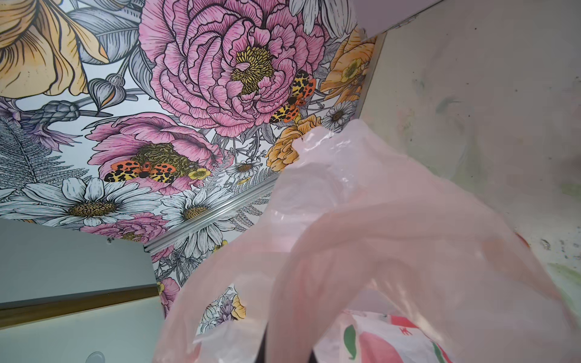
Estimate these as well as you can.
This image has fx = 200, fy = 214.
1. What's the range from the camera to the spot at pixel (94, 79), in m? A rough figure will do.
That's 0.32m.
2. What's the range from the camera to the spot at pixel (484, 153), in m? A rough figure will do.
That's 0.36m.
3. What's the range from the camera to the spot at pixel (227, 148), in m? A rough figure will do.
That's 0.59m.
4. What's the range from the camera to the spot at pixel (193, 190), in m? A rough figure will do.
That's 0.70m.
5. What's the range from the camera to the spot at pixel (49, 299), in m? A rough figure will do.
That's 1.36m.
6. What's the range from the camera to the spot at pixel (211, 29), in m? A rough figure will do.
That's 0.33m.
